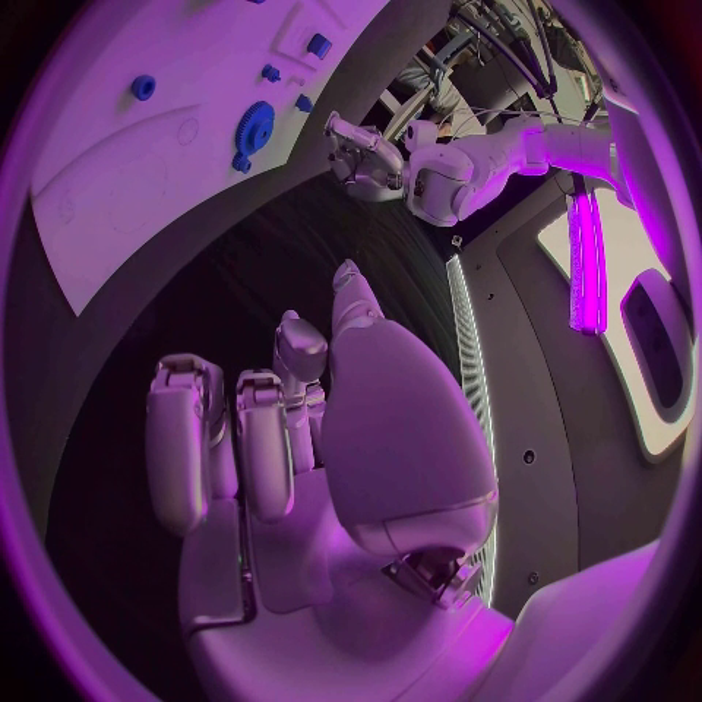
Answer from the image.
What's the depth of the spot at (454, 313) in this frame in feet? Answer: 7.2 ft
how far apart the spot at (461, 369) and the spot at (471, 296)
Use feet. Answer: 2.7 ft
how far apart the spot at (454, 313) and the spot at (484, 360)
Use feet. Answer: 2.4 ft
